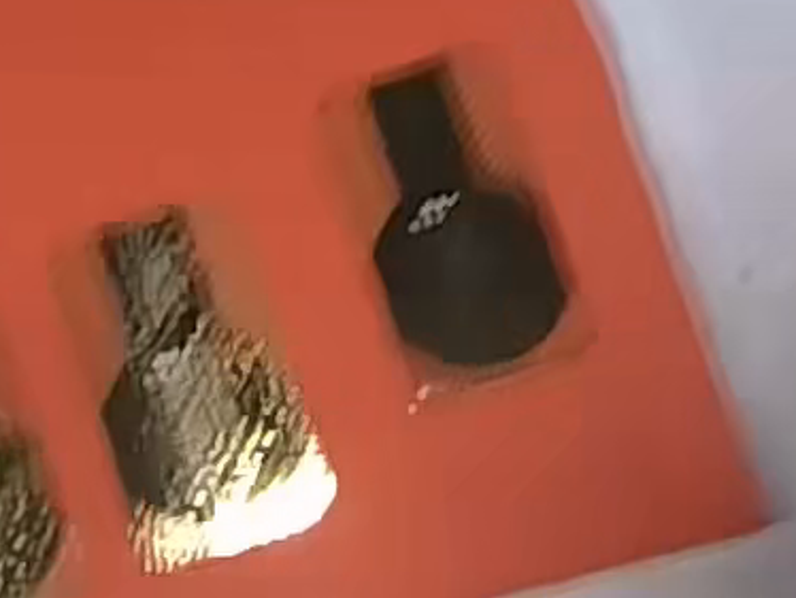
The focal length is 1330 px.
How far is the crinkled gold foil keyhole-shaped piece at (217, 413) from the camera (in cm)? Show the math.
Endpoints: (146, 217), (247, 553)
True size ≈ 9.0 cm
Apparent size = √((247 − 146)² + (553 − 217)²) = 351 px
Distance = focal length × true size ÷ apparent size = 1330 × 9.0 ÷ 351 = 34.1 cm
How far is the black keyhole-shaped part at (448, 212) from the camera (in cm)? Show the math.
Endpoints: (396, 74), (502, 367)
True size ≈ 8.2 cm
Apparent size = √((502 − 396)² + (367 − 74)²) = 312 px
Distance = focal length × true size ÷ apparent size = 1330 × 8.2 ÷ 312 = 35.0 cm
